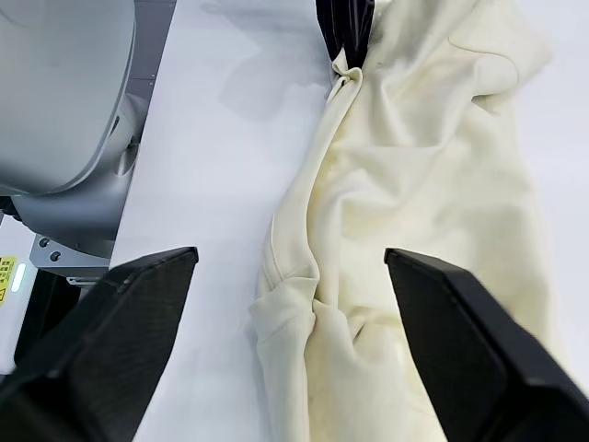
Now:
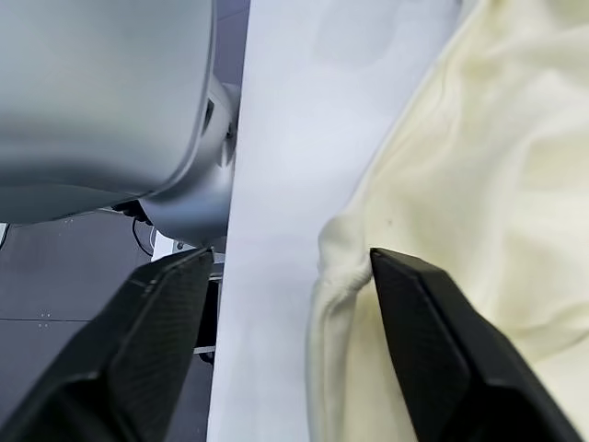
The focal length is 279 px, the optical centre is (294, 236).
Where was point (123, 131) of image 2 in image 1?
[35, 139]
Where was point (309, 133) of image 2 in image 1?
[207, 163]
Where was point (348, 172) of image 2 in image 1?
[235, 201]
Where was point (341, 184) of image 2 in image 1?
[229, 210]
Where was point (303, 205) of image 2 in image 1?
[195, 222]
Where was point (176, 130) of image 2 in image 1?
[83, 141]
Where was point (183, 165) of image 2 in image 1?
[84, 172]
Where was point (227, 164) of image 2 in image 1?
[124, 172]
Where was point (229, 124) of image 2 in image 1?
[131, 137]
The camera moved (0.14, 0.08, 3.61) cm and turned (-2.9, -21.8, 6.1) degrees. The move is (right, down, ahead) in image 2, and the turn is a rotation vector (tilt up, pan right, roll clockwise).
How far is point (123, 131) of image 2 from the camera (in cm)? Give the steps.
Match in image 1: (35, 139)
Lens distortion: small
With the camera's turn undone = (35, 139) rotated by (2.9, 21.8, -6.1) degrees = (177, 164)
Disparity in x = 177 − 123 = 54 px
Pixels from centre = 177 − 294 = -117 px
Depth = (focal length × move right − pixels from centre × move ahead) / disparity = (279 × 0.14 − (-117) × 3.61) / 54 = (39.06 − (-422.37)) / 54 = 461.43 / 54 = 8.5 cm
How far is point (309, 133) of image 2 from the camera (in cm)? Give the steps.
Match in image 1: (207, 163)
Lens distortion: small
With the camera's turn undone = (207, 163) rotated by (2.9, 21.8, -6.1) degrees = (308, 155)
Disparity in y = 155 − 133 = 22 px
Pixels from centre = 155 − 236 = -81 px
Depth = (focal length × move down − pixels from centre × move ahead) / disparity = (279 × 0.08 − (-81) × 3.61) / 22 = (22.32 − (-292.41)) / 22 = 314.73 / 22 = 14.3 cm
